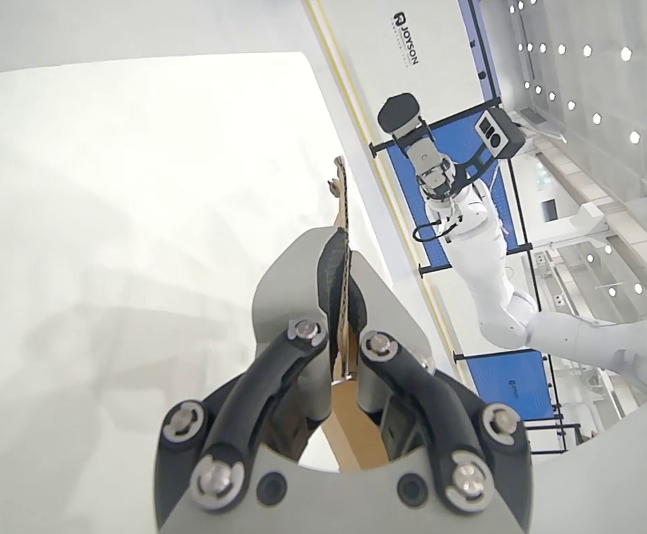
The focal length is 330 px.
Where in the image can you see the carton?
[356, 432]

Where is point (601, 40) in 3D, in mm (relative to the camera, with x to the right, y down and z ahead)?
(4114, -3360, 4232)

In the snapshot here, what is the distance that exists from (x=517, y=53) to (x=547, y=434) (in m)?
6.478

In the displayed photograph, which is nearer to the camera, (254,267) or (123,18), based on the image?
(254,267)

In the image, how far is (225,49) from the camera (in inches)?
58.18

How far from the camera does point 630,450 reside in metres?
0.397

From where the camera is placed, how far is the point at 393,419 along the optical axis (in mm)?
85

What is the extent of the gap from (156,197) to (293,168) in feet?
0.849

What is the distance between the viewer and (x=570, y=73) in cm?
522.2

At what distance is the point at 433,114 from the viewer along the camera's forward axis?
279.4 centimetres

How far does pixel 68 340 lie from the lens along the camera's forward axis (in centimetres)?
20.5

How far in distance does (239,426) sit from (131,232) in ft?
0.774

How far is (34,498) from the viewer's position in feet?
0.552

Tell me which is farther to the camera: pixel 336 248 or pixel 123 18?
pixel 123 18

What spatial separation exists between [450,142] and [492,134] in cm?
278.8

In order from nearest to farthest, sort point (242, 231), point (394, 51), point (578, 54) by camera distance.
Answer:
1. point (242, 231)
2. point (394, 51)
3. point (578, 54)

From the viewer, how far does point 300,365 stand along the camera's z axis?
0.084 meters

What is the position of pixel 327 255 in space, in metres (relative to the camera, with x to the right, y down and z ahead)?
(0.002, -0.004, 0.117)
